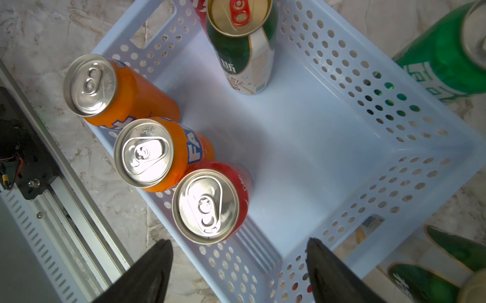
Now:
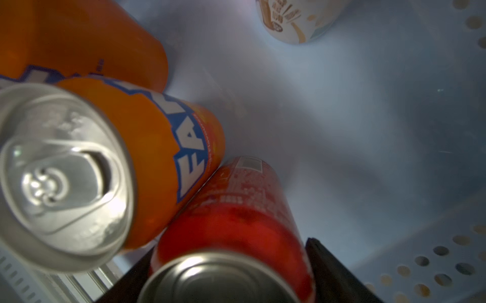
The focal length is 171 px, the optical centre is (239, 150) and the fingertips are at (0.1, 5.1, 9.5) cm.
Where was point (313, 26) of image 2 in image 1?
[253, 86]
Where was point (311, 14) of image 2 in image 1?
[248, 82]
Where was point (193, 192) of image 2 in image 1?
[194, 167]
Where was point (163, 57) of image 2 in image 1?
[177, 108]
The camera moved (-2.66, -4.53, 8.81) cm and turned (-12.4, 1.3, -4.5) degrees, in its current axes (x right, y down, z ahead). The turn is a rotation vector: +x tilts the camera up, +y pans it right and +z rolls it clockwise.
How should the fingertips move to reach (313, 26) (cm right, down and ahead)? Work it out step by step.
Same point in image 1: (253, 86)
Lens distortion: small
With the camera's turn undone = (253, 86) rotated by (12.4, -1.3, 4.5) degrees = (258, 41)
Parallax in x = 258 - 313 = -55 px
Pixels from centre = 258 - 239 = 19 px
Depth = (focal length * move right - pixels from centre * move ahead) / parallax = (171 * (-2.66) - 19 * 8.81) / (-55) = (-454.86 - 167.39) / (-55) = -622.25 / (-55) = 11.3 cm
Right of the camera ≈ 4.9 cm
Down from the camera ≈ -7.7 cm
From the fingertips = (right, down, depth) - fingertips = (4.9, -7.7, 11.3) - (0.1, 5.1, 9.5) = (4.8, -12.8, 1.8) cm
Would closing now pinch that exact spot? no
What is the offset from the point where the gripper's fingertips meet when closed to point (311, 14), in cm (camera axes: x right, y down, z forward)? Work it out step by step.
Same point in image 1: (248, 82)
Lens distortion: small
With the camera's turn undone = (248, 82) rotated by (12.4, -1.3, 4.5) degrees = (252, 35)
Parallax in x = 252 - 311 = -59 px
Pixels from centre = 252 - 239 = 13 px
Depth = (focal length * move right - pixels from centre * move ahead) / parallax = (171 * (-2.66) - 13 * 8.81) / (-59) = (-454.86 - 114.53) / (-59) = -569.39 / (-59) = 9.7 cm
Right of the camera ≈ 4.1 cm
Down from the camera ≈ -7.2 cm
From the fingertips = (right, down, depth) - fingertips = (4.1, -7.2, 9.7) - (0.1, 5.1, 9.5) = (4.0, -12.3, 0.2) cm
Would closing now pinch that exact spot? no
